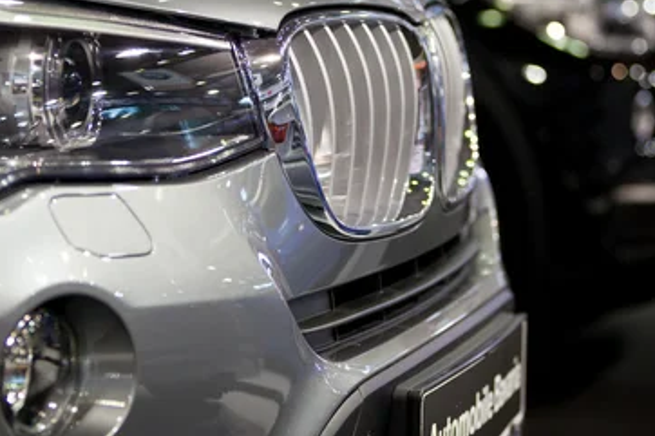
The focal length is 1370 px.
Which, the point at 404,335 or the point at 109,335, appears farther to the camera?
the point at 404,335

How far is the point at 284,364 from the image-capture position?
1.36 metres

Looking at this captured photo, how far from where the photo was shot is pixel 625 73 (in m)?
2.99

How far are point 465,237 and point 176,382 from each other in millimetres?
861

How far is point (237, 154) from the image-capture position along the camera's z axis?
1.38 m

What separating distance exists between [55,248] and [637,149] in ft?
6.68

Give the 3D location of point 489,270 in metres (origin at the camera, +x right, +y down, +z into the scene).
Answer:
(0.24, 0.08, 2.03)

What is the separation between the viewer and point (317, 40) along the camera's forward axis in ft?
5.21

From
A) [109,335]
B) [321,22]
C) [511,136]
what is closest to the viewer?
[109,335]

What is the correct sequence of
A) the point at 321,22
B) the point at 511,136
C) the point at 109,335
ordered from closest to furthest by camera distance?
1. the point at 109,335
2. the point at 321,22
3. the point at 511,136

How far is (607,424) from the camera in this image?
10.2 ft

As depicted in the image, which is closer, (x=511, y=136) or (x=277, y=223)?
(x=277, y=223)

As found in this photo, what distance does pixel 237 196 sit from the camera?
52.7 inches

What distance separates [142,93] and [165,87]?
28 mm

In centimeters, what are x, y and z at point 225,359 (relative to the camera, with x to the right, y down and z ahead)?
(-10, 13, 128)

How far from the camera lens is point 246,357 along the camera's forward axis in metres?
1.31

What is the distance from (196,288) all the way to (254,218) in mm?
118

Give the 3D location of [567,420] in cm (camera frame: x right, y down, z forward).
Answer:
(53, 45, 311)

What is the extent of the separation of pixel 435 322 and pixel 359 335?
0.19 meters

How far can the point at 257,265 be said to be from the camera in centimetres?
134

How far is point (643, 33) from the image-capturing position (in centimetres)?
312

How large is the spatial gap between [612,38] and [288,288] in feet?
6.11

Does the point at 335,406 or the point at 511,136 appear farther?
the point at 511,136
